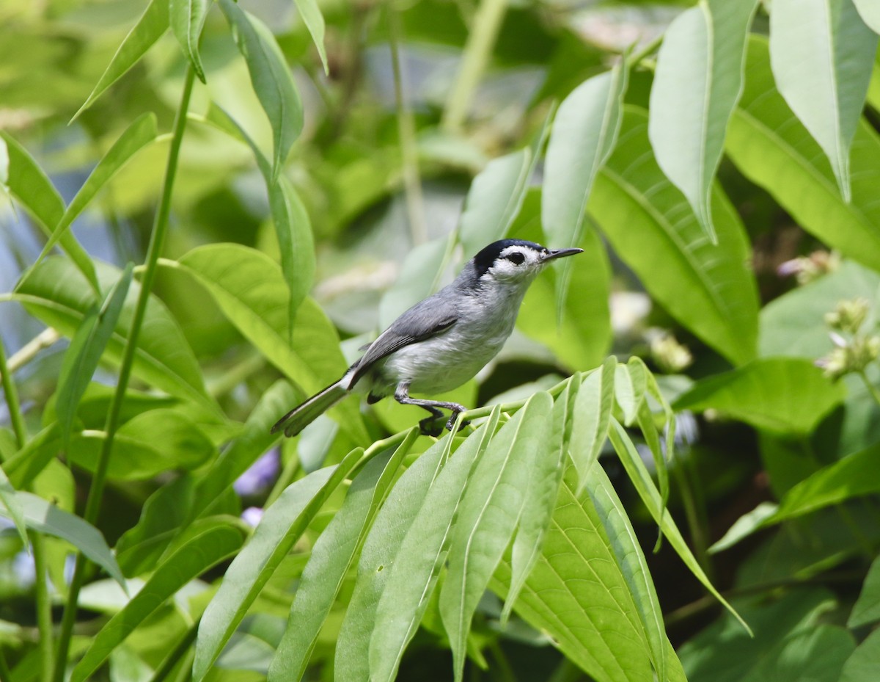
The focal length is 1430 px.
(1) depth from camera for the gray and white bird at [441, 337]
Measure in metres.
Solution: 0.421 m or so.
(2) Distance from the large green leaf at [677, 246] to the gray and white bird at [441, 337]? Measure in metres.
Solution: It comes to 0.091 m.
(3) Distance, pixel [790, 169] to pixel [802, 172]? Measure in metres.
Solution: About 0.004 m apart.
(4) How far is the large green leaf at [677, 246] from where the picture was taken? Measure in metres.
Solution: I'd estimate 0.462 m.
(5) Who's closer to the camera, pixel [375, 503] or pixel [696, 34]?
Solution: Going with pixel [375, 503].
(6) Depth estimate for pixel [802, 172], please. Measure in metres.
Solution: Approximately 0.448 m.
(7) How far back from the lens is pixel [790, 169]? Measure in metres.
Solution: Somewhere near 0.449 m.
